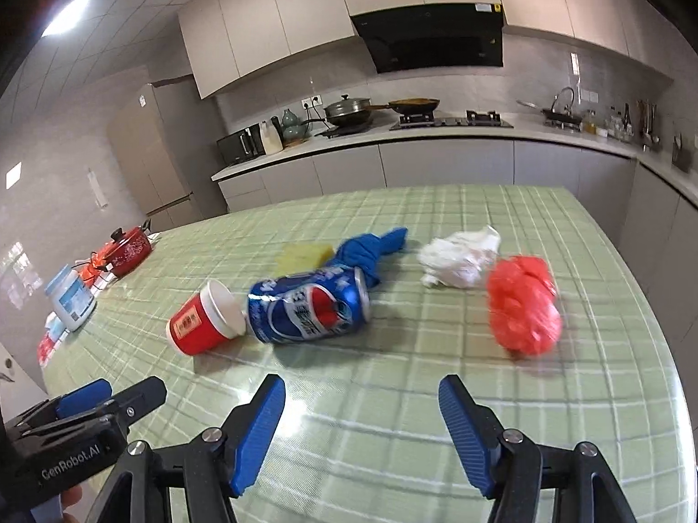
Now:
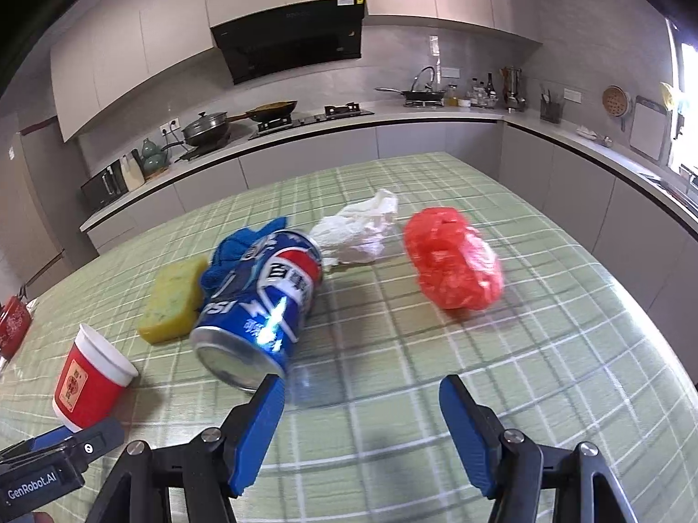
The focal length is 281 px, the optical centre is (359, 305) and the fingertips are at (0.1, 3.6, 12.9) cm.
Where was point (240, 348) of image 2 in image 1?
[332, 336]
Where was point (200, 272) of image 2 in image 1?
[324, 259]
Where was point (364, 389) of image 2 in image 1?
[420, 388]
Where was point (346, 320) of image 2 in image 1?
[428, 330]
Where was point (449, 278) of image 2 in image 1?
[511, 323]
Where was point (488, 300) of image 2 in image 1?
[537, 350]
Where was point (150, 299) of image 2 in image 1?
[276, 267]
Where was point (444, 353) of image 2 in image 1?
[490, 381]
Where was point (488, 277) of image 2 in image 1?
[542, 331]
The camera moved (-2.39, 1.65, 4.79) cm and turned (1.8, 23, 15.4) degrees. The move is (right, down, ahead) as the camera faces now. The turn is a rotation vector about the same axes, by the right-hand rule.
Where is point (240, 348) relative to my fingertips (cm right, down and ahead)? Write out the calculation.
In image 1: (332, 336)
Lens distortion: too large to triangulate
Depth ≈ 13.1 cm
Right of the camera ≈ -6.0 cm
Down from the camera ≈ 2.2 cm
From the fingertips = (right, down, depth) - fingertips = (-6.0, 2.2, 13.1) - (0.1, 3.6, 12.9) = (-6.1, -1.4, 0.2) cm
Between the fingers? no
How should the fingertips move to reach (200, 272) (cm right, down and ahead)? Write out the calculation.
In image 1: (324, 259)
Lens distortion: too large to triangulate
Depth ≈ 24.6 cm
Right of the camera ≈ -15.9 cm
Down from the camera ≈ -3.3 cm
From the fingertips = (right, down, depth) - fingertips = (-15.9, -3.3, 24.6) - (0.1, 3.6, 12.9) = (-16.0, -6.9, 11.7) cm
Between the fingers? no
